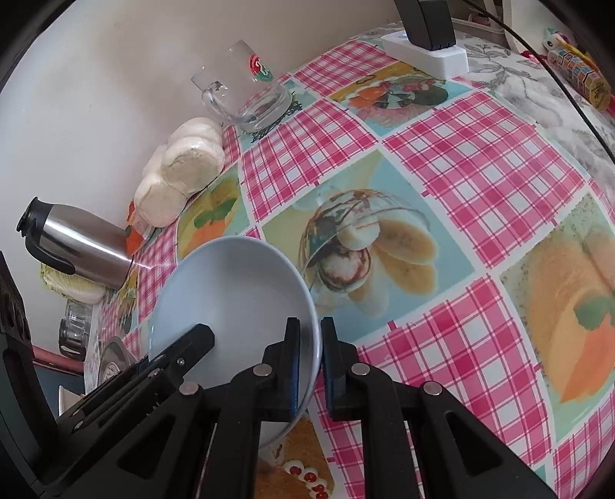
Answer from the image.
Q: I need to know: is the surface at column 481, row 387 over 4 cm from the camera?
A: Yes.
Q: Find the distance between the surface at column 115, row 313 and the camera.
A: The surface at column 115, row 313 sits about 34.5 cm away.
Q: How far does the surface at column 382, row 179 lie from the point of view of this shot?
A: Around 15.2 cm.
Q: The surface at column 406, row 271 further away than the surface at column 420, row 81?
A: No.
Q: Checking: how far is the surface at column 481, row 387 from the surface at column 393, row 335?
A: approx 5.9 cm
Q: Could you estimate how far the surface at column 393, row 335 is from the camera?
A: 11.8 cm.
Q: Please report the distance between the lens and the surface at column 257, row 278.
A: About 13.4 cm from the camera.
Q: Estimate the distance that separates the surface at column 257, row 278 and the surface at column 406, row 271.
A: Around 8.6 cm.
